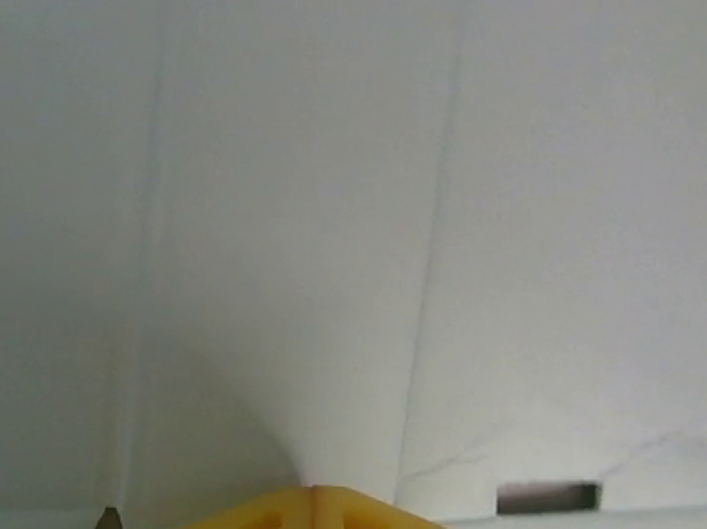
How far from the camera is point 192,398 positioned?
0.302ft

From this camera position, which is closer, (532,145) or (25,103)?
(25,103)

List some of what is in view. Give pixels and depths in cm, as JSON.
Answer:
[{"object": "card", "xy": [291, 161], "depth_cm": 9.0}]

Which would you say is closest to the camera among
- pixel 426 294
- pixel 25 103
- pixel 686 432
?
pixel 25 103

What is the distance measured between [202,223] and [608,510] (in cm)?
8.5

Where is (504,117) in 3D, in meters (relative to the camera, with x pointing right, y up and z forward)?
(0.022, 0.021, 0.102)

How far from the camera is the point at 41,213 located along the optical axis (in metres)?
0.08

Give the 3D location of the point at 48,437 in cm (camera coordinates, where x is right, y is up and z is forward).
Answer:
(-3.9, -2.3, 8.7)

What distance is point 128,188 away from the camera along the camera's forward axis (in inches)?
3.27

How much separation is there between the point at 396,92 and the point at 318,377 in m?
0.04

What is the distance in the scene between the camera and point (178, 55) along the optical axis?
82mm

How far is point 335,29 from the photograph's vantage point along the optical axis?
0.09m

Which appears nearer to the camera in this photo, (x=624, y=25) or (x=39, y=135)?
(x=39, y=135)

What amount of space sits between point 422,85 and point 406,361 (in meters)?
0.04

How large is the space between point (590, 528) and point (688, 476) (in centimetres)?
2.1

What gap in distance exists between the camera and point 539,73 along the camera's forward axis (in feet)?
0.34

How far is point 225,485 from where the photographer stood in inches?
3.75

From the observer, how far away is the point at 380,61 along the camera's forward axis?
0.09 metres
